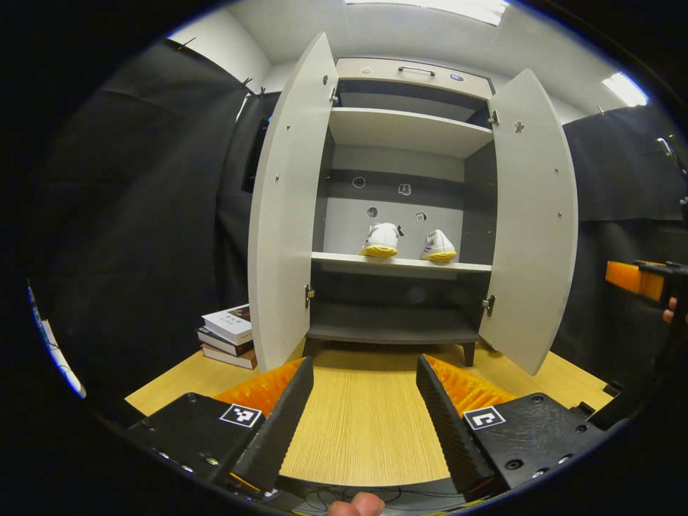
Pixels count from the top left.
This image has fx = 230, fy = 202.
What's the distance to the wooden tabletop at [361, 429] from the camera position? 0.305 metres.
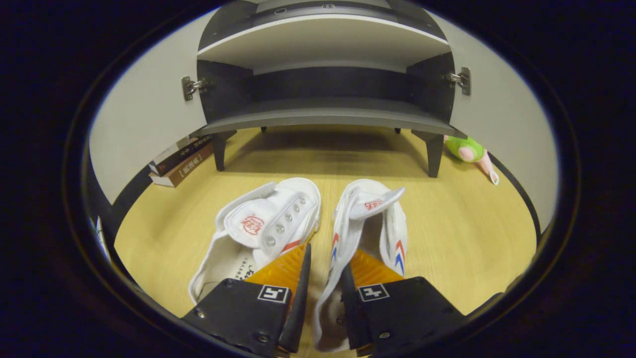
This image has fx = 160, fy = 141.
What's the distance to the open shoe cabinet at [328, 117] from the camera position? 0.203 metres.
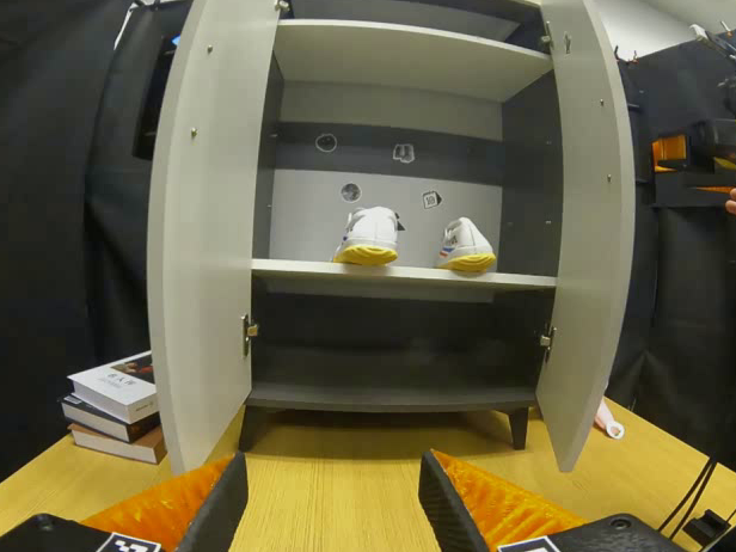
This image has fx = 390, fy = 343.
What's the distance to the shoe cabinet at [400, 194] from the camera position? 0.726 metres.
